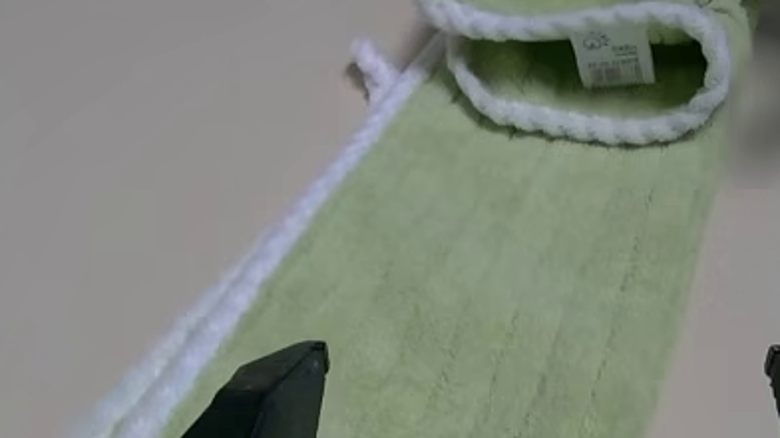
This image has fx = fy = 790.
Query: Quick check: width of the small white tag at (603, 52)?
Result: around 26 mm
Query: How far does the camera sit from the small white tag at (603, 52)?
Result: around 279 mm
